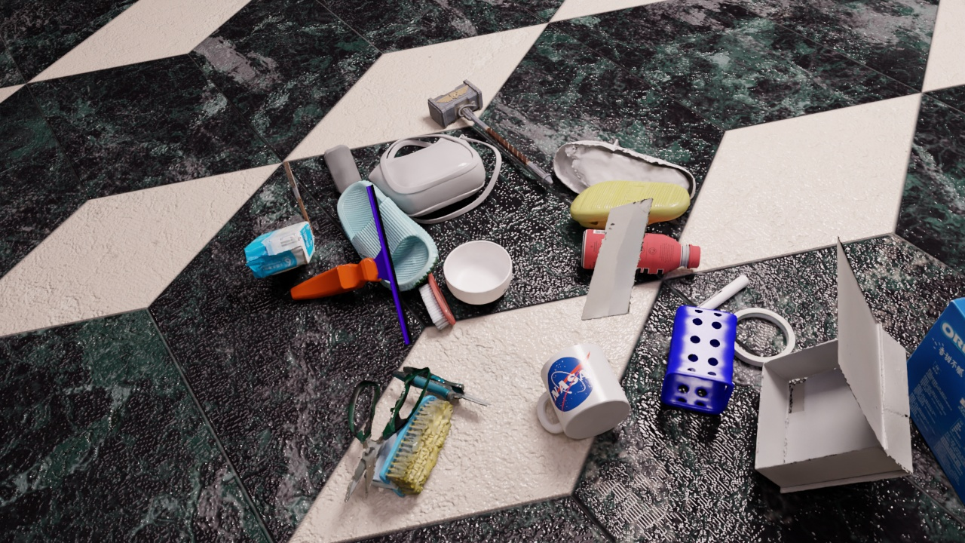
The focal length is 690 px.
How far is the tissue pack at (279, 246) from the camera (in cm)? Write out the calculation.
Opposite edges: (246, 261), (314, 240)
Real size across the line of sight: about 11.5 cm
Apparent size = sqrt((314 - 246)^2 + (261 - 240)^2) = 71 px
Distance from the camera = focal length * real size / apparent size = 690 * 11.5 / 71 = 111.8 cm
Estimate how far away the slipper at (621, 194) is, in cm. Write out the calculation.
Opposite edges: (569, 209), (690, 197)
Real size across the line of sight: about 19.5 cm
Apparent size = sqrt((690 - 569)^2 + (209 - 197)^2) = 122 px
Distance from the camera = focal length * real size / apparent size = 690 * 19.5 / 122 = 110.3 cm
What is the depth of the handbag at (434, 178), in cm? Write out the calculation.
Opposite edges: (368, 177), (497, 177)
Real size across the line of sight: about 23.3 cm
Apparent size = 497 - 368 = 129 px
Distance from the camera = focal length * real size / apparent size = 690 * 23.3 / 129 = 124.6 cm
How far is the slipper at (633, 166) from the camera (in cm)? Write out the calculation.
Opposite edges: (553, 170), (693, 175)
Real size across the line of sight: about 23.7 cm
Apparent size = sqrt((693 - 553)^2 + (175 - 170)^2) = 140 px
Distance from the camera = focal length * real size / apparent size = 690 * 23.7 / 140 = 116.8 cm
